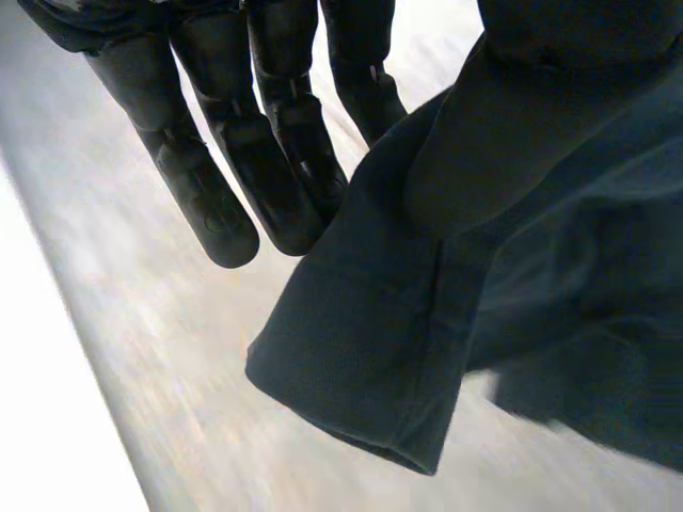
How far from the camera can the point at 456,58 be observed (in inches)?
28.36

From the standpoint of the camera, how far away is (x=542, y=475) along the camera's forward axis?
1.647 feet

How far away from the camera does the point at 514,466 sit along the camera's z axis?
1.673 ft

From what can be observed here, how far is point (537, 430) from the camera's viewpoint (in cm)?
51.8

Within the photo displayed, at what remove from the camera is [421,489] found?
0.519 meters

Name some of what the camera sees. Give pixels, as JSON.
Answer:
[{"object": "shorts", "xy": [427, 321]}]

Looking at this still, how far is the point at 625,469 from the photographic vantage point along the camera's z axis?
1.604 feet

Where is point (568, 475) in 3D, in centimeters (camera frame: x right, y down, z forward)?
(27.1, 25.9, 49.8)

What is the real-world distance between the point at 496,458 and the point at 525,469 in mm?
35

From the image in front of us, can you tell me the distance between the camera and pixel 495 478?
0.509m

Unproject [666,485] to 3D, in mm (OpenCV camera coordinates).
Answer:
(372, 260, 478)

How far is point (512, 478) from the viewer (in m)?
0.506
